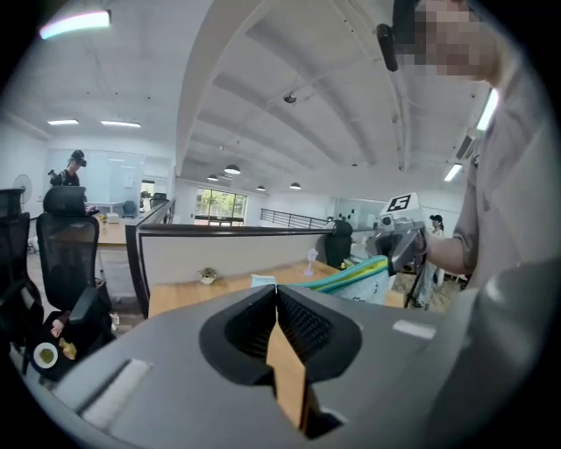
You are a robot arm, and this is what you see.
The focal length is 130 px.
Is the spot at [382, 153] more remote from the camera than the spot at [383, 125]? Yes.
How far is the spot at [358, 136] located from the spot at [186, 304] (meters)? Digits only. 4.91
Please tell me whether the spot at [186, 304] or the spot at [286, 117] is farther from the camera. spot at [286, 117]
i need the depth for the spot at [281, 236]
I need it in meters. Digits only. 0.94
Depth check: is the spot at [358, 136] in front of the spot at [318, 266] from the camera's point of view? No.
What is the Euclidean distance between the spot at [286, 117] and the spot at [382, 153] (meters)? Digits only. 3.63
